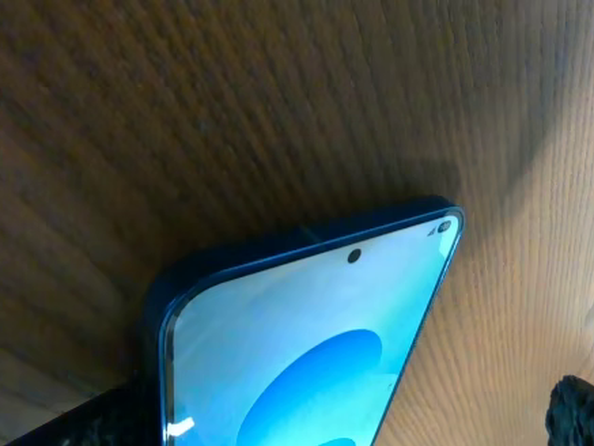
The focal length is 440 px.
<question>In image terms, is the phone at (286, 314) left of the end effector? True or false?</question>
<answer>true</answer>
